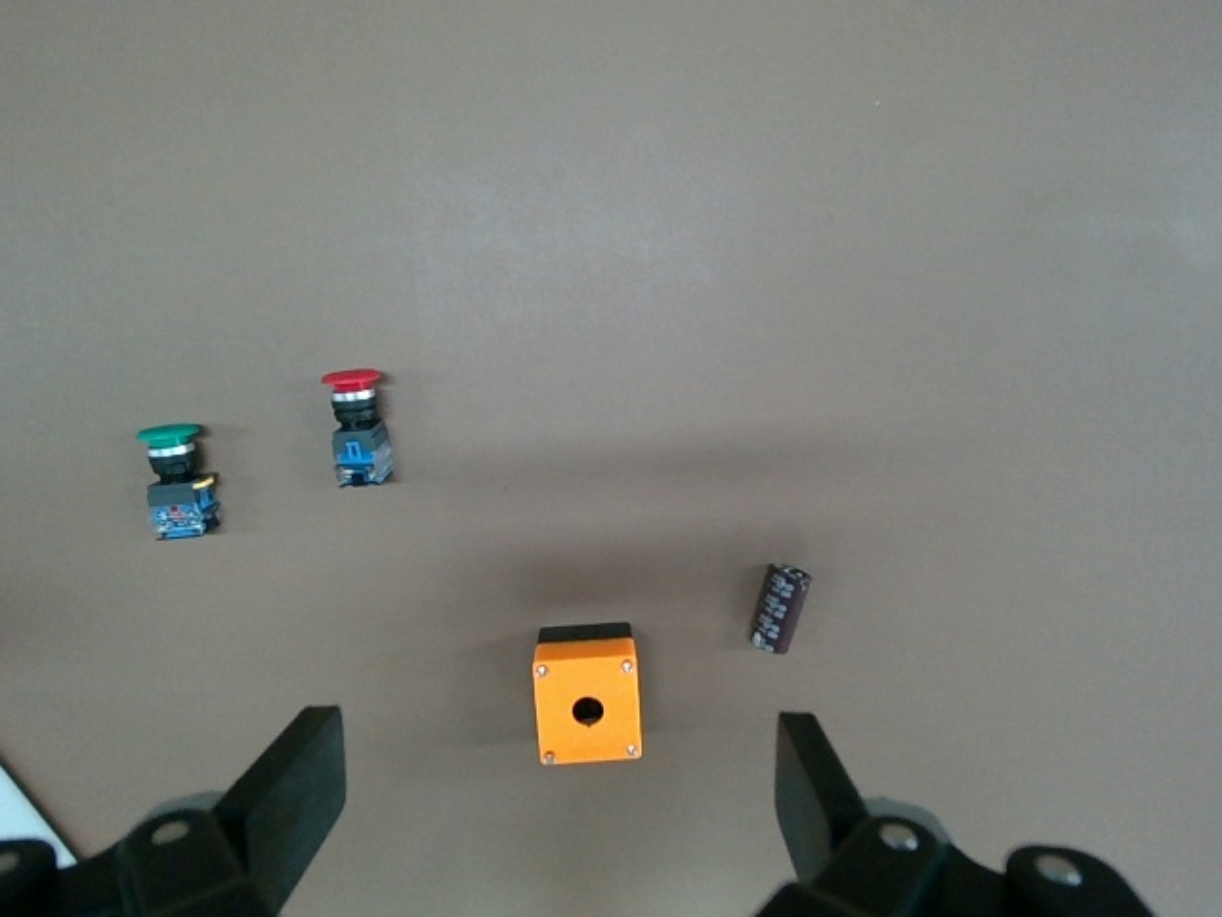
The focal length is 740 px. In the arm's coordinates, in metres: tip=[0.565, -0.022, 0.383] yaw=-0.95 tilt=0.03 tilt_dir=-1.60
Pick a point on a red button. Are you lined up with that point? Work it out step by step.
Red button: at (358, 430)
Going straight down, the gripper lands at: (582, 471)
Offset right in the image ~ -0.151 m
Offset up in the image ~ 0.037 m
Image right, in the arm's axes = (cos(yaw), sin(yaw)) = (cos(-0.95), sin(-0.95)) = (0.582, -0.813)
Image up, in the arm's axes = (-sin(yaw), cos(yaw)) = (0.813, 0.582)
Move = offset right * image right + offset up * image up = -0.151 * (0.582, -0.813) + 0.037 * (0.813, 0.582) = (-0.058, 0.144) m
New position = tip + move = (0.565, -0.022) + (-0.058, 0.144) = (0.507, 0.122) m
Length of the move = sqrt((-0.058)**2 + 0.144**2) = 0.155 m
Lined up (within 0.02 m)? 0.155 >= 0.02, so no
